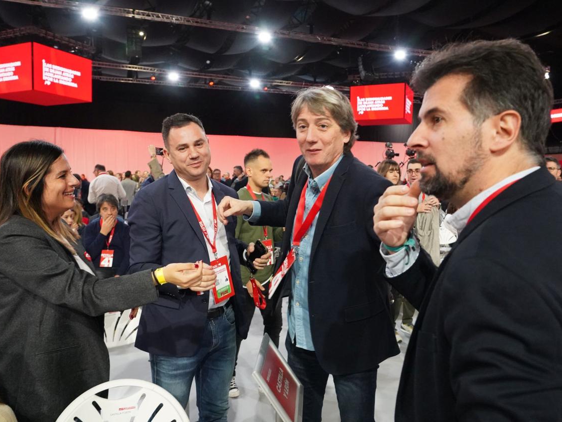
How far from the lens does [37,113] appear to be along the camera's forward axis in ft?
40.8

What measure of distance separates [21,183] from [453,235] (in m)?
3.49

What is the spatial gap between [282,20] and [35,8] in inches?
204

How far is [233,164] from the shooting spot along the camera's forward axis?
15296 mm

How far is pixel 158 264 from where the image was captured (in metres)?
1.70

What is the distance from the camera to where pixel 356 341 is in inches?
56.1

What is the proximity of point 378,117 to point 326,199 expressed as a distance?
9.26 m

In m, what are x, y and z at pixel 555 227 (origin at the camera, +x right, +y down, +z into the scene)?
(0.46, 0.03, 0.65)

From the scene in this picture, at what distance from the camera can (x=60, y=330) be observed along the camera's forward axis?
4.68ft

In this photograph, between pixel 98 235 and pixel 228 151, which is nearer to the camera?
pixel 98 235

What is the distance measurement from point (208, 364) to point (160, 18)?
25.9 feet

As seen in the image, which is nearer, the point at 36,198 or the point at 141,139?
the point at 36,198

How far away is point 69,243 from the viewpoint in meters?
1.60

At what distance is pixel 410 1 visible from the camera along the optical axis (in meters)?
7.09

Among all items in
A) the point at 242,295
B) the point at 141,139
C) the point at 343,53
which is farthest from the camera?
the point at 141,139

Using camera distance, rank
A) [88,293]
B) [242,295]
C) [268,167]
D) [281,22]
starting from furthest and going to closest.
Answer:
[281,22] > [268,167] > [242,295] > [88,293]

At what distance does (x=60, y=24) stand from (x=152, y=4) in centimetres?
246

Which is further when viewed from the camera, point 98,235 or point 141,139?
point 141,139

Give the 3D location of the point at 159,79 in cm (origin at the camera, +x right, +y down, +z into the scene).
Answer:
(-422, -458, 1345)

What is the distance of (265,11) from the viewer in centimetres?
812

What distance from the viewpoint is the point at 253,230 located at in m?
2.99

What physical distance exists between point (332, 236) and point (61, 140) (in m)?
13.9

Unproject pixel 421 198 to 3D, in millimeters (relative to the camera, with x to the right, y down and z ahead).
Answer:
(1237, -108, 3418)
